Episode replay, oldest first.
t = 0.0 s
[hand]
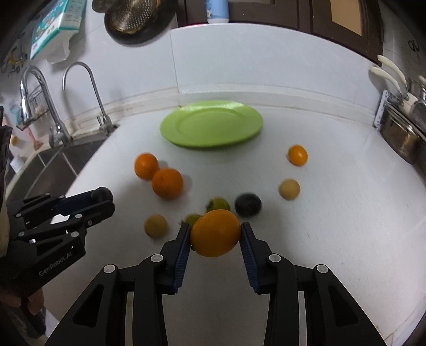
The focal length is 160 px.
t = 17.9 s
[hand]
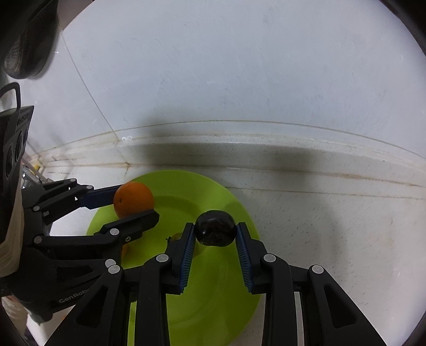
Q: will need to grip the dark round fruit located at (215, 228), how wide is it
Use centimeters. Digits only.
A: 3
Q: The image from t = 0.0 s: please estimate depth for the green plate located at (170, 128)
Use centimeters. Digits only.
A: 32
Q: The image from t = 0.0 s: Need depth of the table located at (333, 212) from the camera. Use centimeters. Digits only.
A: 18
